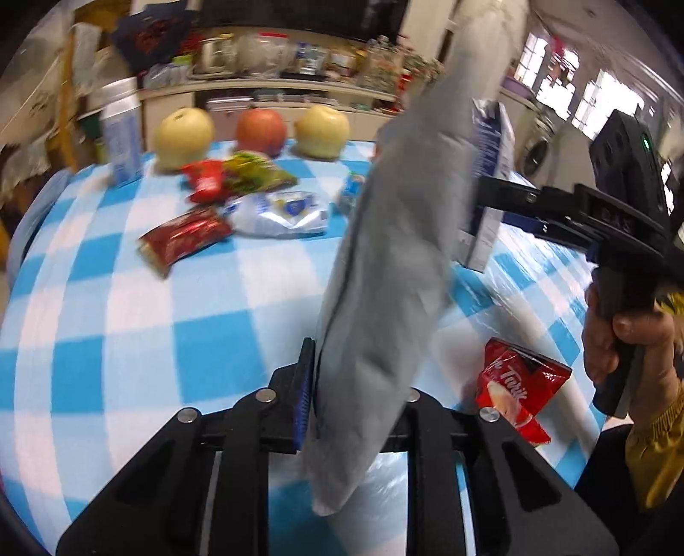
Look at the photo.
> What's the z-distance of pixel column 285, row 486 from the camera?
a) 99 millimetres
b) 304 millimetres
c) 173 millimetres
a) 99 millimetres
> Roughly how far is pixel column 217, row 362 from pixel column 160, row 187 in the actual scene?
a) 435 millimetres
b) 222 millimetres
b) 222 millimetres
> Calculate the distance from pixel column 547, row 177 to pixel column 285, row 486.
a) 1804 millimetres
b) 3341 millimetres
b) 3341 millimetres
> Is pixel column 160, row 187 out past 500 millimetres from the camera?
a) No
b) Yes
a) No
> How far off is pixel column 139, row 166 from whoever took this picture?
a) 930 millimetres
b) 115 millimetres
c) 464 millimetres
d) 231 millimetres
d) 231 millimetres
> Farther one, pixel column 546, row 328 or pixel column 209, row 350?
a) pixel column 546, row 328
b) pixel column 209, row 350
a) pixel column 546, row 328
